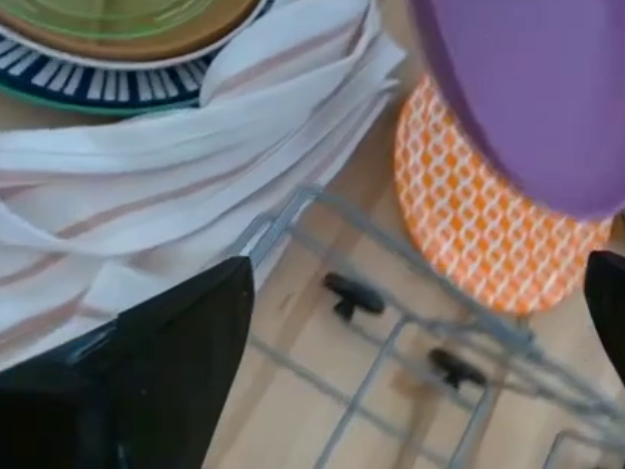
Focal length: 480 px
**Question:** State the lateral offset of the striped plate at <48, 76> with respect to the gripper tips. Give it in centimetres. Return JSON. Count left as positive.
**Answer:** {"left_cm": 18.6}

**Question:** Report the horizontal and vertical correction that brings the gripper in line with the purple plate at <546, 9>. Give it in centimetres. Return JSON. Count left and up as positive.
**Answer:** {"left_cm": -6.6, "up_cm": 6.0}

**Question:** By how much should the gripper move forward to bring its tips level with the purple plate at <546, 9> (centimetres)? Return JSON.
**Answer:** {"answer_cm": 13.0}

**Question:** Please estimate how far the striped plate at <48, 76> lies ahead of the gripper tips along its pointing axis. Give it in centimetres. Return JSON.
**Answer:** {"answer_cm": 17.0}

